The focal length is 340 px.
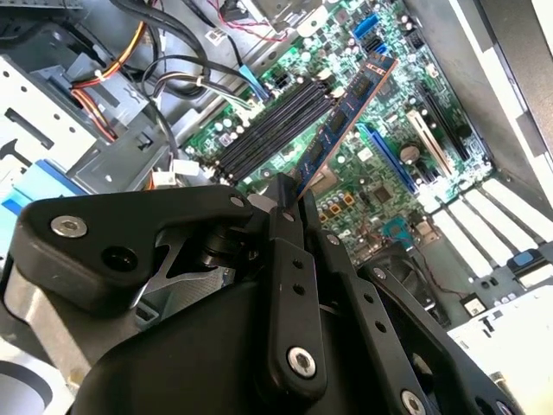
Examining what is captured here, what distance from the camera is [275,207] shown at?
12.6cm

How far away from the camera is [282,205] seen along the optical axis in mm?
131

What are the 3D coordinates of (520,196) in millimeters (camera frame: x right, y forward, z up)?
(244, 337, 10)

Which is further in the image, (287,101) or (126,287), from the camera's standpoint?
(287,101)

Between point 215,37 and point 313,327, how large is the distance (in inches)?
11.68

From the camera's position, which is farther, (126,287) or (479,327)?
(479,327)

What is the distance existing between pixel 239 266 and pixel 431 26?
0.271 metres

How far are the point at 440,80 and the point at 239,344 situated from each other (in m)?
0.339

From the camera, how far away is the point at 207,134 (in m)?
0.351

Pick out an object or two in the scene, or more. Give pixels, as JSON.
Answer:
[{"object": "ram", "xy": [346, 113]}]

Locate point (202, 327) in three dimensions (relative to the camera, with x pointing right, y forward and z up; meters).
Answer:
(-0.015, 0.070, -0.025)

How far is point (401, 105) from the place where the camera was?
1.106 feet

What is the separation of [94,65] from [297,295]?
0.284m

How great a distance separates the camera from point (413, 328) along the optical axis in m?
0.096

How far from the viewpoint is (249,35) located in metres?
0.313

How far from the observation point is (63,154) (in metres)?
0.208

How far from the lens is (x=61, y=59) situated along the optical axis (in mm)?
282

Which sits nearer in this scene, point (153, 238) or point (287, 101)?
point (153, 238)
